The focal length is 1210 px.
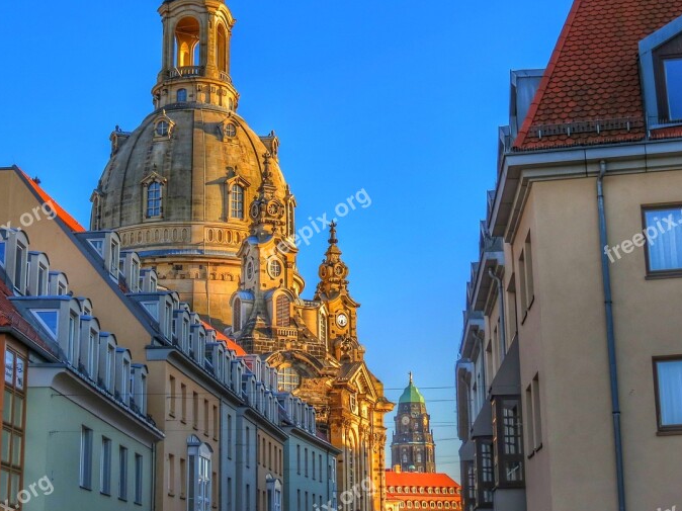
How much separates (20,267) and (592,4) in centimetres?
1525

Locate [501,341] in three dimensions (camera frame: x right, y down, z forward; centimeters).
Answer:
(376, 202, 2830)

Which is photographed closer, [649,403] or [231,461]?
[649,403]

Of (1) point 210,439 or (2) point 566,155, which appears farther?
(1) point 210,439

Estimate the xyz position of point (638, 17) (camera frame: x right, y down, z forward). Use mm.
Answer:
(5238, -4179, 21259)

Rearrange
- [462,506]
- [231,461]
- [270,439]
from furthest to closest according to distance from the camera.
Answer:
[270,439]
[231,461]
[462,506]

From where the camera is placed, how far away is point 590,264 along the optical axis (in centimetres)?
1944

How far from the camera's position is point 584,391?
745 inches

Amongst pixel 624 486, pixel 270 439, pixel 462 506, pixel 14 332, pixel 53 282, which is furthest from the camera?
pixel 270 439

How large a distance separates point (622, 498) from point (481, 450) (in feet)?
28.6

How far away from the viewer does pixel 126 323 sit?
37.4m

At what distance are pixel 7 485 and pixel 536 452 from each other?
1102 cm

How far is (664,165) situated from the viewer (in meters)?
19.5

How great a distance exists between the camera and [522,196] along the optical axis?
69.3 feet

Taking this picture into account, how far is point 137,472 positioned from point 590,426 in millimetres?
19180

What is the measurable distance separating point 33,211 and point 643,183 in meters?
22.1

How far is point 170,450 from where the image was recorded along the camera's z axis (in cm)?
3836

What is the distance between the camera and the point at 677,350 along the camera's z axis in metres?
18.8

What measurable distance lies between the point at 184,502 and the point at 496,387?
19.6 metres

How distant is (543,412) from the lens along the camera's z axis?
19.4 m

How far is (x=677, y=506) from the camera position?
59.6ft

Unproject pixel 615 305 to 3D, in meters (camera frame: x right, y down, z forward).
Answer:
(4.37, 0.79, 19.20)

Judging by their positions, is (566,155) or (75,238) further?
(75,238)
